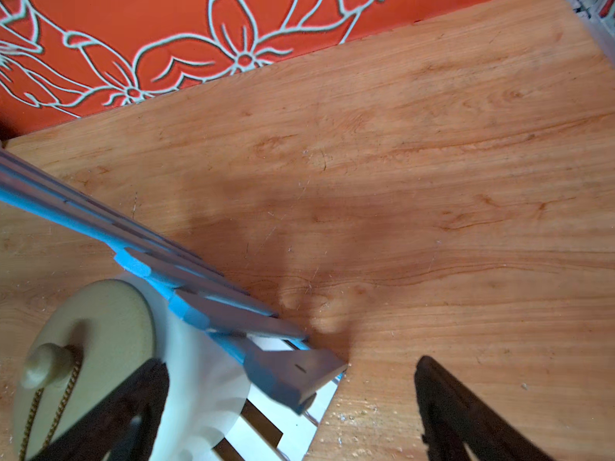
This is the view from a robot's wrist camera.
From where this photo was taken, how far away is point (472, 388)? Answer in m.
0.202
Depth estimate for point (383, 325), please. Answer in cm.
23.0
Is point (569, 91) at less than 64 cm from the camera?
Yes.
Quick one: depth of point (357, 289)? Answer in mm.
246
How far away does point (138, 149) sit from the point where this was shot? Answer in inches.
15.7
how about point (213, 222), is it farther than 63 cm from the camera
No.
